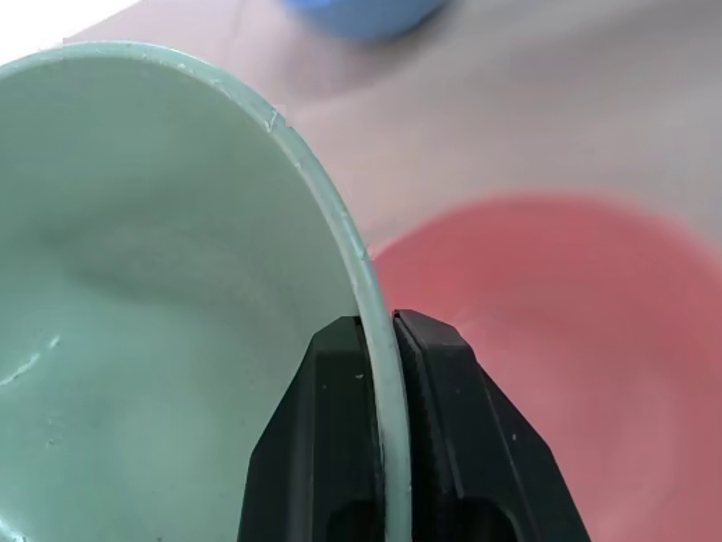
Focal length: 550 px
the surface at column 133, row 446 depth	127 millimeters
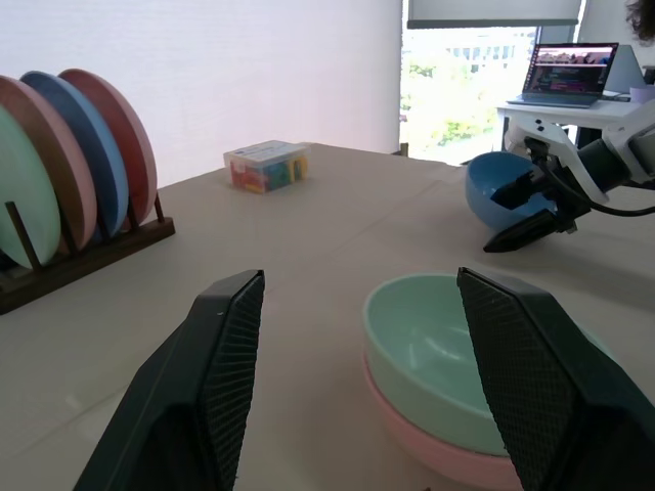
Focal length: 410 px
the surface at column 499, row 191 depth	466 millimeters
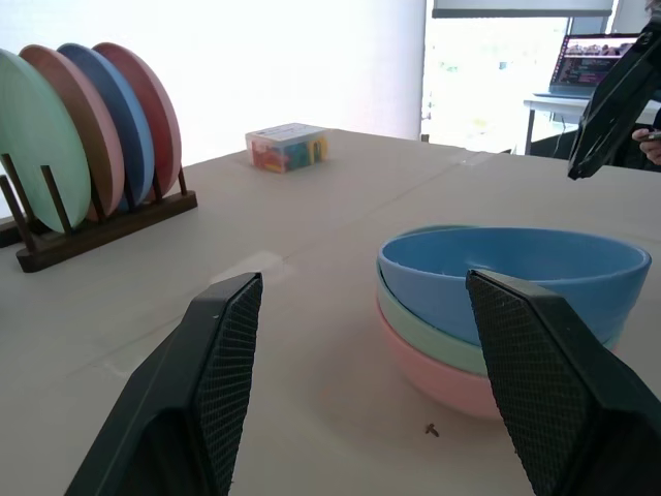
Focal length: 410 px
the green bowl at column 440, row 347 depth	199 millimeters
